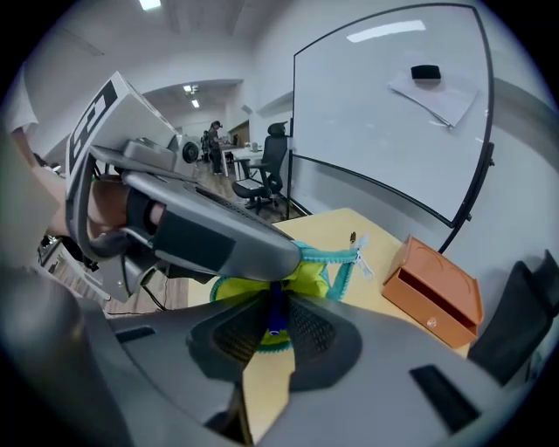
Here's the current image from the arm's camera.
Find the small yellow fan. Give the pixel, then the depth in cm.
I don't see the small yellow fan anywhere in the frame.
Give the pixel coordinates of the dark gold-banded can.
I can't tell, because I don't see any dark gold-banded can.
Find the depth of pixel <270, 149>. I need it in cm. Tell me briefly.
Maybe 148.0 cm.
